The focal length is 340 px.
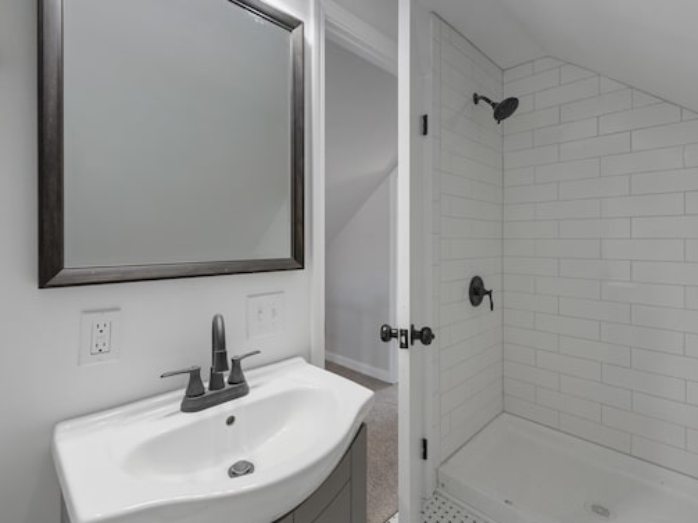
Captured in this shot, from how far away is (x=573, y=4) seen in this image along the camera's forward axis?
1232mm

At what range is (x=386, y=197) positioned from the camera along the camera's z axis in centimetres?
275

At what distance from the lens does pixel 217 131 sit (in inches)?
40.5

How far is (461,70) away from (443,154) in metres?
0.52

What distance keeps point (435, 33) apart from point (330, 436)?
1.76m

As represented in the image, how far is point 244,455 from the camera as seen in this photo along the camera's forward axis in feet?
2.95

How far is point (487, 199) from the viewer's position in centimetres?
200

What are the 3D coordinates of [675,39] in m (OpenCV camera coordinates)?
(1.04, -0.71, 1.06)

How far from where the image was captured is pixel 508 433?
2.05 meters

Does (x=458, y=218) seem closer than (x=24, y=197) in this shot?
No

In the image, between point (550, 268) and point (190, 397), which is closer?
point (190, 397)

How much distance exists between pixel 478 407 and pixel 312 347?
1258 mm

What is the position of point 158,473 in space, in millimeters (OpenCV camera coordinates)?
(-416, 464, 765)

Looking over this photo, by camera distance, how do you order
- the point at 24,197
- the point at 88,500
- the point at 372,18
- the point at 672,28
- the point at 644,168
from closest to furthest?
the point at 88,500 → the point at 24,197 → the point at 672,28 → the point at 372,18 → the point at 644,168

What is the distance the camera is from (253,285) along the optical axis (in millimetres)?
1085

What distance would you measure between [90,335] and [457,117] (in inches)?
69.5

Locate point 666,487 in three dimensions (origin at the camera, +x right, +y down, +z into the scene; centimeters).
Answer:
(148, 105, 160)

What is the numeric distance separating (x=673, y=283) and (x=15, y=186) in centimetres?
241

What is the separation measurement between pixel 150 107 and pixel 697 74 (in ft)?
5.93

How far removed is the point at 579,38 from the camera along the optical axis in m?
1.47

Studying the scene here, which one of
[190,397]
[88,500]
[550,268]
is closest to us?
[88,500]

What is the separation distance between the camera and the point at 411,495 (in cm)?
108

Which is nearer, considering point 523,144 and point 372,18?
point 372,18
